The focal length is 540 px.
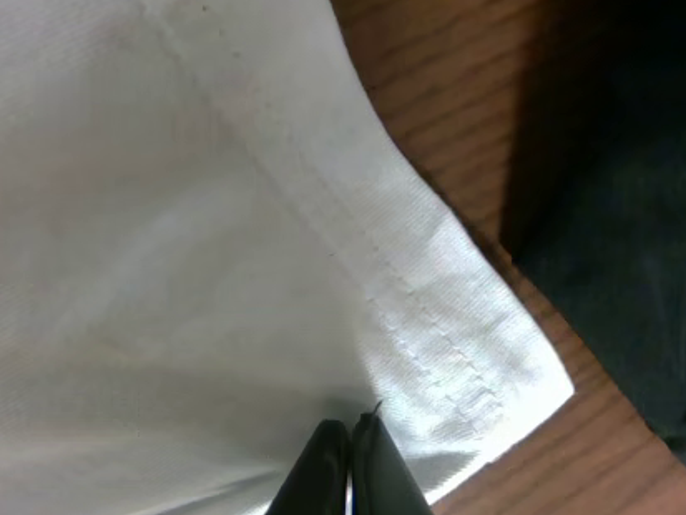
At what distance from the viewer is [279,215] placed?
0.084m

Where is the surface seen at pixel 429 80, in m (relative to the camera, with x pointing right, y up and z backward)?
(0.014, 0.028, -0.085)

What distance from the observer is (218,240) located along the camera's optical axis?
0.083 meters

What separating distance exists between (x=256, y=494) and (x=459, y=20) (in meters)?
0.087

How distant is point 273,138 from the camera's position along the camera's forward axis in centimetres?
8.1

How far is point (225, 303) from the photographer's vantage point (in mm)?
85

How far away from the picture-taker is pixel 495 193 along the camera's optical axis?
0.309 ft

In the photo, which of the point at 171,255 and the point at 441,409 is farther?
the point at 441,409

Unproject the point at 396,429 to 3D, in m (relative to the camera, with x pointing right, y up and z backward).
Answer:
(0.010, -0.032, -0.100)

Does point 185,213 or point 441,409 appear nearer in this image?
point 185,213

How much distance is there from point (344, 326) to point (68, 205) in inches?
1.81

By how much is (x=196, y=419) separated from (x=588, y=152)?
75 mm

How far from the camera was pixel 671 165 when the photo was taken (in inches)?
2.94

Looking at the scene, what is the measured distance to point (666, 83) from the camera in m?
0.076

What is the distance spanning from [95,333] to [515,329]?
73 mm

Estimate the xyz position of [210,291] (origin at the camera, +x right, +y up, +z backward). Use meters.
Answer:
(-0.021, -0.005, -0.084)

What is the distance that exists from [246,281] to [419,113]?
1.50 inches

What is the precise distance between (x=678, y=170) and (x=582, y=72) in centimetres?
2.8

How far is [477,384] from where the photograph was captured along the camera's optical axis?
102 millimetres

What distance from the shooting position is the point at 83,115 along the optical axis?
0.073 meters
